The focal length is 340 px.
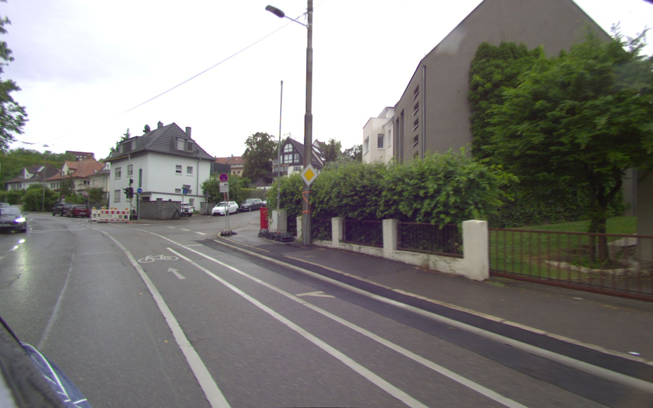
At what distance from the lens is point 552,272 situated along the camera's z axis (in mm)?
8296

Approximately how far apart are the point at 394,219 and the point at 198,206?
35073 mm

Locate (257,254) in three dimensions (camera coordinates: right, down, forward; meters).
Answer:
(-2.00, 1.55, 10.56)

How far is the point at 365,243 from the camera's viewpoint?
10318 mm

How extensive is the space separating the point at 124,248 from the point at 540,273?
12.8m

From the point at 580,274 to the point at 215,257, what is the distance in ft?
31.3

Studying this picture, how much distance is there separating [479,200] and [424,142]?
31.3 feet

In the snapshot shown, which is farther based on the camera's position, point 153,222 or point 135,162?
point 135,162

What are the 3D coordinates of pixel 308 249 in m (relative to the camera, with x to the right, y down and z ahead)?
(-0.43, 1.51, 11.24)

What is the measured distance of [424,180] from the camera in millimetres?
8234

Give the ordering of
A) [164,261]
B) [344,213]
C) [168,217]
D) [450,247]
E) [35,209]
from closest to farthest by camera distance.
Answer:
[450,247]
[164,261]
[344,213]
[168,217]
[35,209]

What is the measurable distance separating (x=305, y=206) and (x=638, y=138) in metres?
10.1

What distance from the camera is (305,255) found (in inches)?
390

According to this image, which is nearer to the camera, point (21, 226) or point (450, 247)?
point (450, 247)

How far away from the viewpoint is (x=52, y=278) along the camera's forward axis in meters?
7.20

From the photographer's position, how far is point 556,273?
7.94 m

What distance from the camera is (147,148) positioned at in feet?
128

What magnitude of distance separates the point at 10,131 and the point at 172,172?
1501 cm

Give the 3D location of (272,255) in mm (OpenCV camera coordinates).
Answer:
(-1431, 1519, 9983)

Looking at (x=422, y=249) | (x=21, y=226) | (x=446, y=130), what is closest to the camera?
(x=422, y=249)

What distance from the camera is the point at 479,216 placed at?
291 inches

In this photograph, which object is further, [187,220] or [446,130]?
[187,220]

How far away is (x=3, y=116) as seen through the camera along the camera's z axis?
1293 inches
